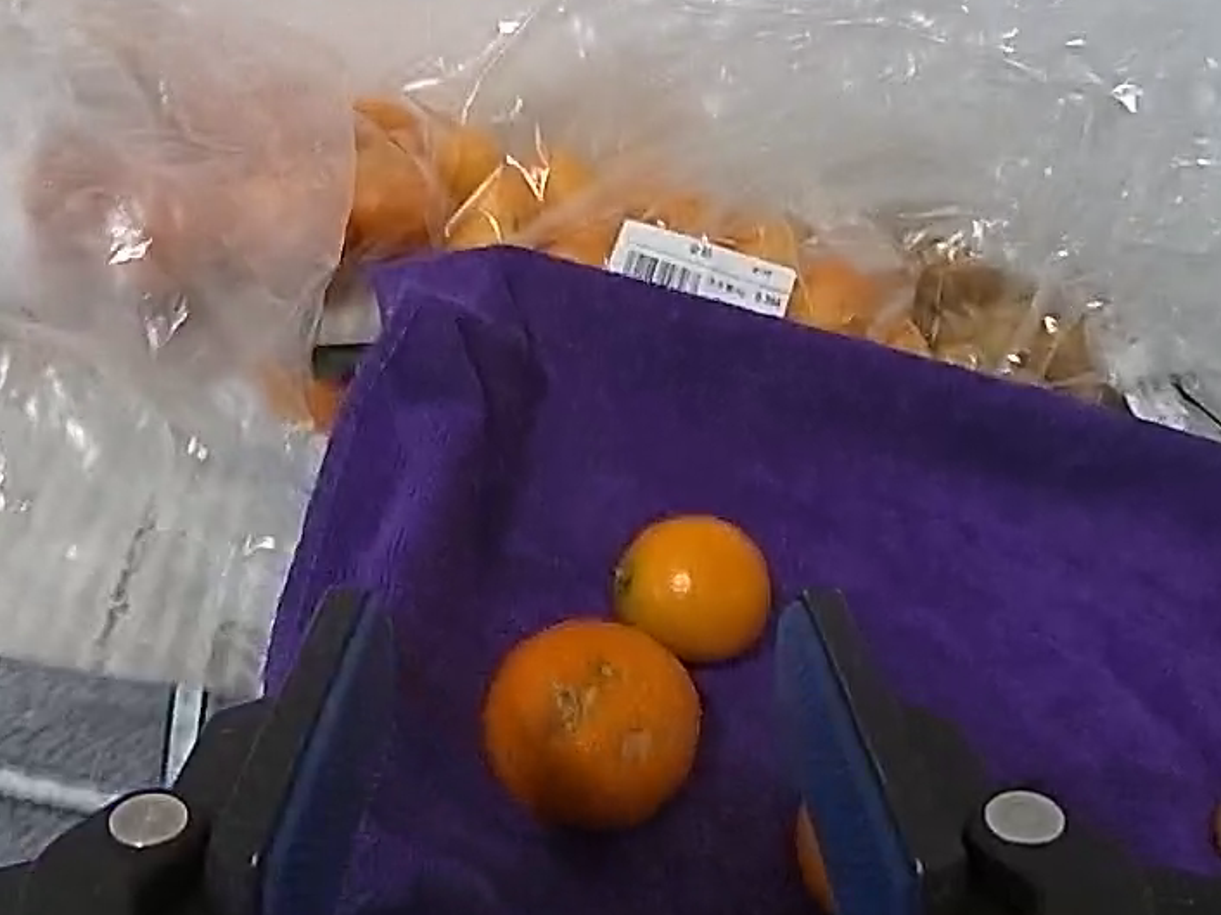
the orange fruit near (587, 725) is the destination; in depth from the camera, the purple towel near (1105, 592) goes closer
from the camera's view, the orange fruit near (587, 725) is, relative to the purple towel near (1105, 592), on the left.
